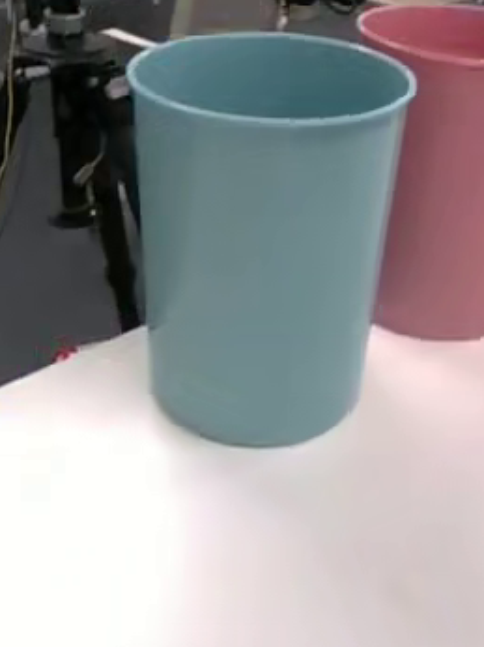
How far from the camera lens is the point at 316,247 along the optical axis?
1.270 feet

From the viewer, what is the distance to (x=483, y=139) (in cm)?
46.4

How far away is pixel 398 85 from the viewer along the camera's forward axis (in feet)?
1.346

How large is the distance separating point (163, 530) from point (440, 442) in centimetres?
18.4

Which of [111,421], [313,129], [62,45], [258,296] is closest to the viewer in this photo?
[313,129]

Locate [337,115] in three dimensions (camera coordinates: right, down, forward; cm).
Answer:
(6.3, -13.8, 47.1)

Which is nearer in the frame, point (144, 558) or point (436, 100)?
point (144, 558)

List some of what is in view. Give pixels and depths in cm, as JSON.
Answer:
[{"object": "light blue bin", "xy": [270, 244], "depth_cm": 38.0}, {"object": "pink bin", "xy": [475, 169], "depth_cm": 47.7}]

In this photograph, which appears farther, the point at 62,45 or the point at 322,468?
the point at 62,45

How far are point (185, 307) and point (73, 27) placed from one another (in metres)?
0.475

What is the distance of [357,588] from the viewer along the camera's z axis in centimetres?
39.7

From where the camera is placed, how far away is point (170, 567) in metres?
0.408

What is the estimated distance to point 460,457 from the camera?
1.549ft

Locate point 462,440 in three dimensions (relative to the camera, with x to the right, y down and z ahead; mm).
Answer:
(143, 74, 485)

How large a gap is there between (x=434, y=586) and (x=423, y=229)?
235 mm

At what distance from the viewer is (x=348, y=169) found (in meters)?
0.365

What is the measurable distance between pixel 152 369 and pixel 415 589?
0.210m

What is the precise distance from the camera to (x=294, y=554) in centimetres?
41.4
